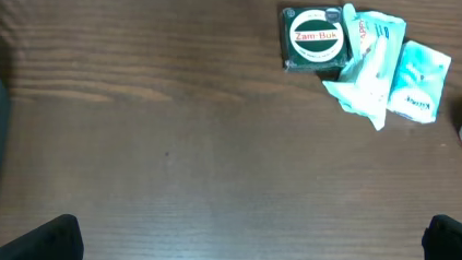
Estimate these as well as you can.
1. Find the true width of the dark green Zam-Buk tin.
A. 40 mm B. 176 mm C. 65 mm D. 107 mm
C. 65 mm
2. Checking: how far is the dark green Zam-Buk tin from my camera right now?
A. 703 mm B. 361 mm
B. 361 mm
